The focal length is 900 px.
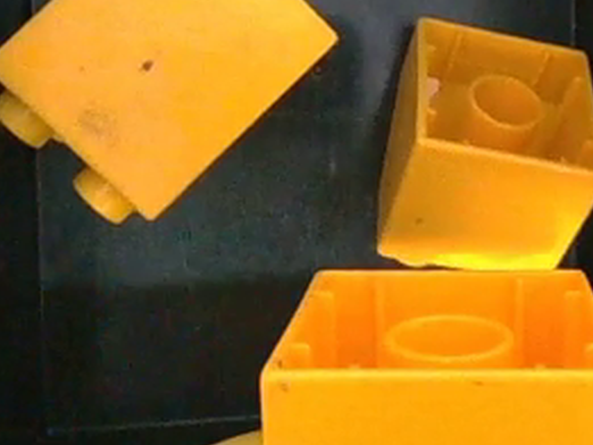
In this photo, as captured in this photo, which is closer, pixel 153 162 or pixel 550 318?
pixel 550 318

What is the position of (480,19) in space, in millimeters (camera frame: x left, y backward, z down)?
(-34, -159, -37)

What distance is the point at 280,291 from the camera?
0.167m

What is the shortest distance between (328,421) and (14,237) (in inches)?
3.56

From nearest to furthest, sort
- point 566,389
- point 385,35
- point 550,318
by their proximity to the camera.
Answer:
point 566,389 < point 550,318 < point 385,35

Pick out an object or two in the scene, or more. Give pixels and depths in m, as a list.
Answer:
- yellow-orange lego [448, 384]: 0.073 m

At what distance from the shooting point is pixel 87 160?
0.132 m

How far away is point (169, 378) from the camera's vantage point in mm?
169

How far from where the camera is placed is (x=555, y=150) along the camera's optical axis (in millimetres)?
141

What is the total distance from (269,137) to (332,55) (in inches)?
0.73

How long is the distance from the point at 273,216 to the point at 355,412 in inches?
3.64

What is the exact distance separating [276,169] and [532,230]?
1.94 inches

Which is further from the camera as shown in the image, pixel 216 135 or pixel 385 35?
pixel 385 35

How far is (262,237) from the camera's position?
0.166m

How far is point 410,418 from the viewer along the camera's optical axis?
0.074m

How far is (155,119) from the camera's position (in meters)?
0.131

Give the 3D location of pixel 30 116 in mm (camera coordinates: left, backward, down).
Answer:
(37, -133, -15)

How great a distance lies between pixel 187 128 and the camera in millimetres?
131
